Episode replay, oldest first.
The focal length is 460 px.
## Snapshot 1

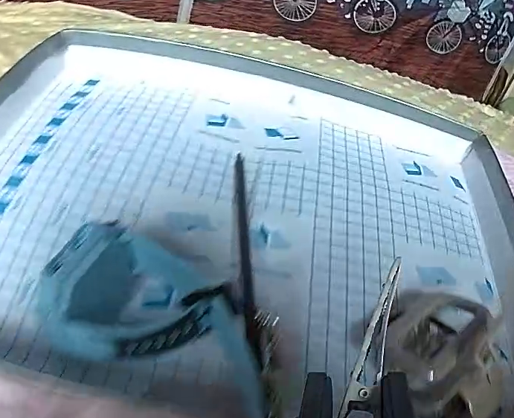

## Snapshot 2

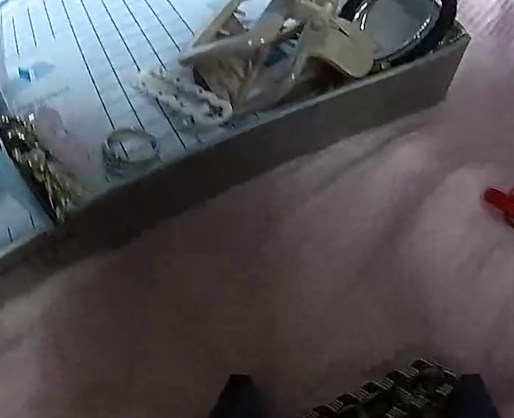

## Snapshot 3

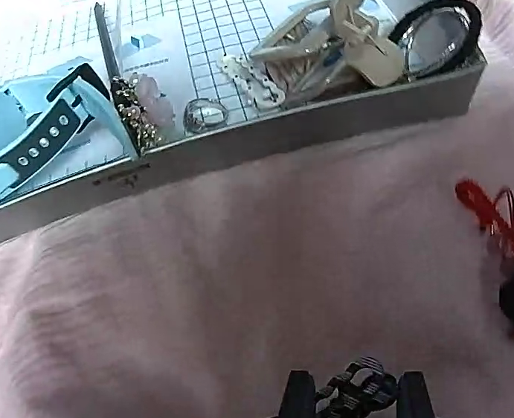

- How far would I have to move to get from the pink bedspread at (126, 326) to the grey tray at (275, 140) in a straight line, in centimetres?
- Just about 9.0 centimeters.
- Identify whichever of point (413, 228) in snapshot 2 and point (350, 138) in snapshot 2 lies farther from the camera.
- Point (350, 138) in snapshot 2 is farther.
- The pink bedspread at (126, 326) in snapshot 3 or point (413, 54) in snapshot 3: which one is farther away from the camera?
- Point (413, 54) in snapshot 3 is the more distant one.
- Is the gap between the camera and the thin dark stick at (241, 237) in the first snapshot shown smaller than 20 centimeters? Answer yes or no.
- No.
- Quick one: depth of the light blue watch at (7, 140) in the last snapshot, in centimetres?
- The camera is 16.7 centimeters from the light blue watch at (7, 140) in the last snapshot.
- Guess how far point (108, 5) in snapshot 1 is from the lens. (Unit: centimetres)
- 90.5 centimeters, roughly.
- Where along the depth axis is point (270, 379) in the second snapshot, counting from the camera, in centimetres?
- Close to 9.8 centimeters.
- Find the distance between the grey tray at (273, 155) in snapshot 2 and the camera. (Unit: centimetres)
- That's 12.8 centimeters.
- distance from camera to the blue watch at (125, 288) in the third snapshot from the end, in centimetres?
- 17.5 centimeters, roughly.
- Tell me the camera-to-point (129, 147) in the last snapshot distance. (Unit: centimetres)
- Maybe 16.0 centimeters.
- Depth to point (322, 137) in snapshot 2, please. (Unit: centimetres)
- 13.3 centimeters, roughly.
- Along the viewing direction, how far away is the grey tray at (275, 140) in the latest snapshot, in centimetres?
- The camera is 18.0 centimeters from the grey tray at (275, 140) in the latest snapshot.
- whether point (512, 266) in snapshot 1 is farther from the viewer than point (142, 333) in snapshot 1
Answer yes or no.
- Yes.
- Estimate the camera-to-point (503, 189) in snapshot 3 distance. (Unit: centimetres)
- 16.2 centimeters, roughly.
